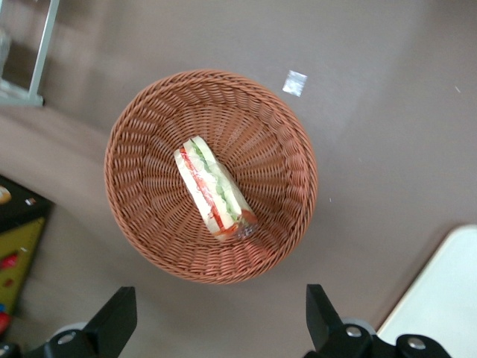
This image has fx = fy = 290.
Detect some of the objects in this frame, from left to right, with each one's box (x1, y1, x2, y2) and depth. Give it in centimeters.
- black and yellow box: [0, 175, 52, 314]; 42.7 cm
- light blue metal frame: [0, 0, 60, 106]; 42.9 cm
- brown wicker basket: [105, 70, 318, 283]; 41.4 cm
- wrapped sandwich: [174, 136, 257, 240]; 33.4 cm
- white board: [378, 225, 477, 358]; 44.1 cm

